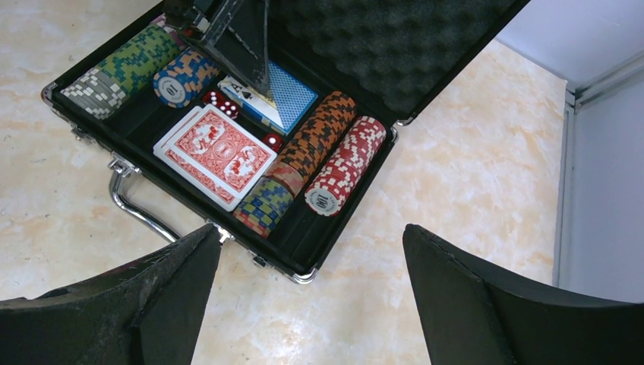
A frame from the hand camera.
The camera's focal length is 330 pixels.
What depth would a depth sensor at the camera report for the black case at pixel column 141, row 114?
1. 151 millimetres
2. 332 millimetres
2. 332 millimetres

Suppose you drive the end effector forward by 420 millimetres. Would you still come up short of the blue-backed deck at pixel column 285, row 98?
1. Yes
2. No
2. No

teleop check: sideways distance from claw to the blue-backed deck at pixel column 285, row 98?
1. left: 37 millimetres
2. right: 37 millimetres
1. left: 37 millimetres

